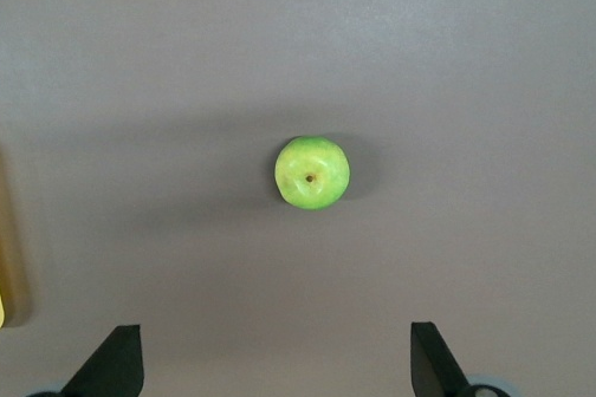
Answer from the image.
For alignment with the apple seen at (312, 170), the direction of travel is right.
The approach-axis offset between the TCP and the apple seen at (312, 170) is 12.8in.
